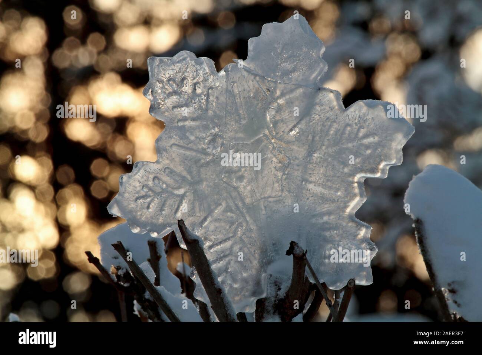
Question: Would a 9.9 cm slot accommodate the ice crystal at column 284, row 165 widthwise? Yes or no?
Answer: No

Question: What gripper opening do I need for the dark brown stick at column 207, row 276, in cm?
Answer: Maybe 0.9 cm.

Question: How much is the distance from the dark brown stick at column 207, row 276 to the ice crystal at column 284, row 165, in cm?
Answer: ~9.0 cm

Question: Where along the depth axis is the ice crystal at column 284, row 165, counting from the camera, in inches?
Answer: Approximately 18.8 in.

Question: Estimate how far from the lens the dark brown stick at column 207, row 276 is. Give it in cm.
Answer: Approximately 44.3 cm.

